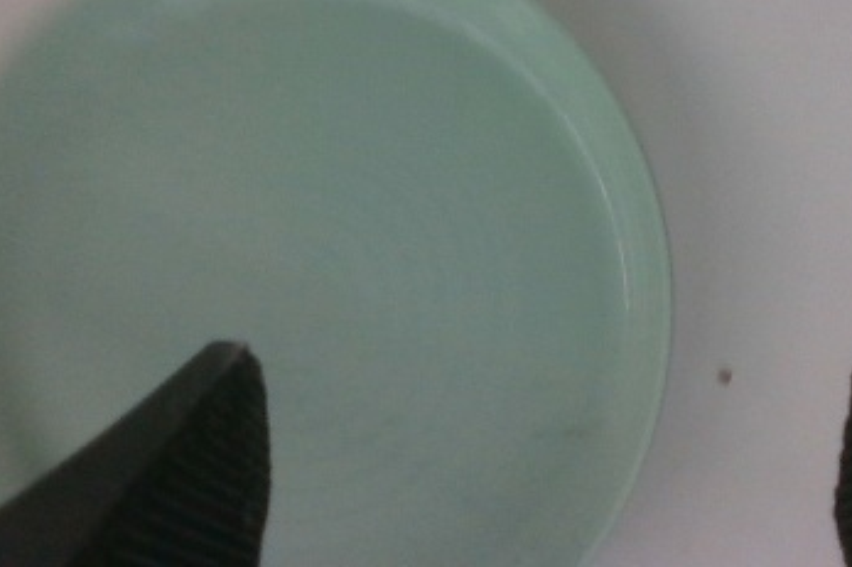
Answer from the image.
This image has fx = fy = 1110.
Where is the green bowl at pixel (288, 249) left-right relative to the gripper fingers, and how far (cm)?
6.2 centimetres left
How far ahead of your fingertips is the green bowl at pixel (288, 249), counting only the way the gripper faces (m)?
Approximately 0.161 metres
